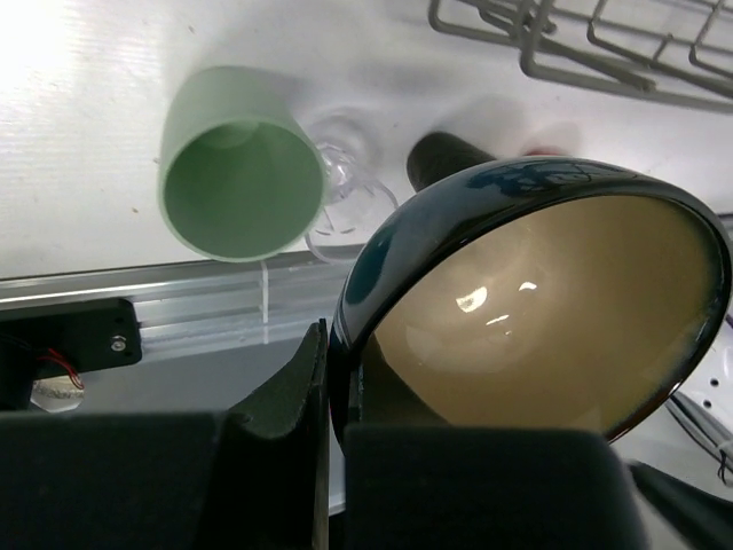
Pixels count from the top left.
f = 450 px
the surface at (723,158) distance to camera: 51 cm
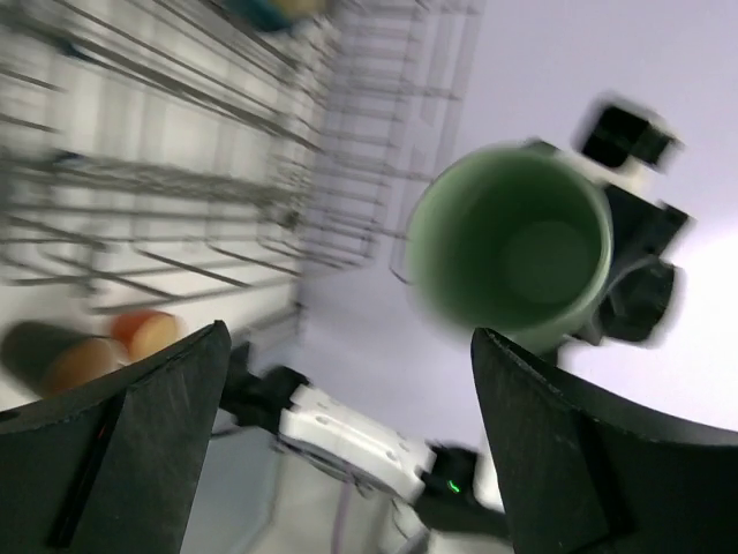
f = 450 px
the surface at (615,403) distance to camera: 8 cm
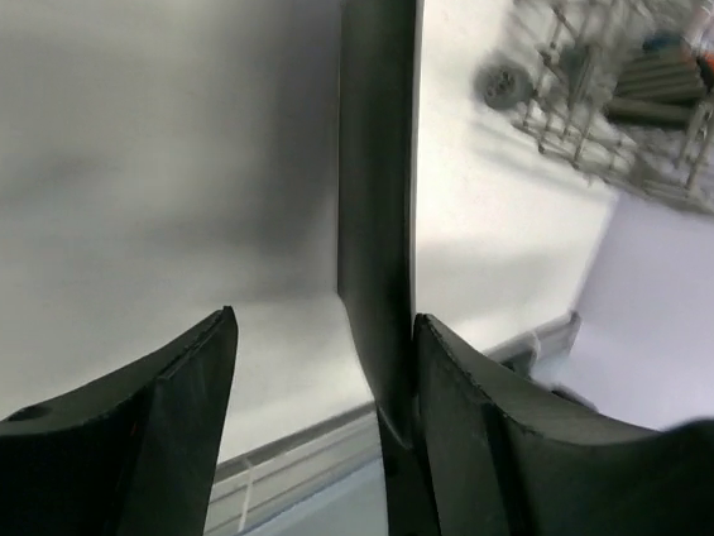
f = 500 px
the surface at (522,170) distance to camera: 50 cm
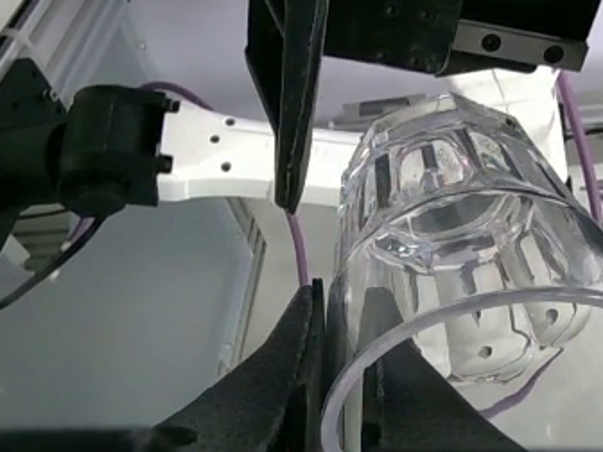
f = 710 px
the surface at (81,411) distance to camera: 67 cm
